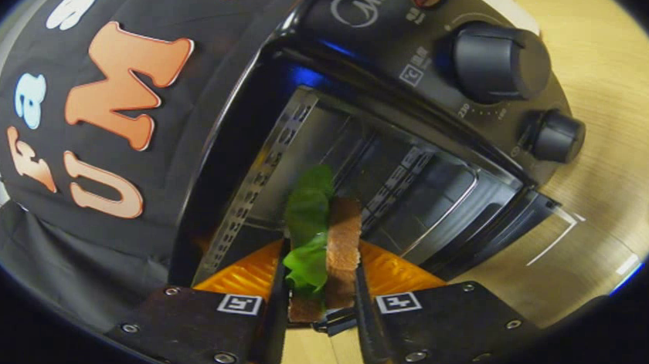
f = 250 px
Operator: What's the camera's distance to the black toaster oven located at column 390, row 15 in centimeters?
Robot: ~5.9 centimeters.
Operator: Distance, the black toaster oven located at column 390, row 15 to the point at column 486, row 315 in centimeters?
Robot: ~11.4 centimeters.
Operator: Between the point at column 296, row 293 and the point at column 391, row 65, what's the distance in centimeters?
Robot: ~11.4 centimeters.
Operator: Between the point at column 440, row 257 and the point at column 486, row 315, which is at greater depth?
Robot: The point at column 440, row 257.
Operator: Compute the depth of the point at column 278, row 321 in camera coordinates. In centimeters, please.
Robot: ~8.2 centimeters.
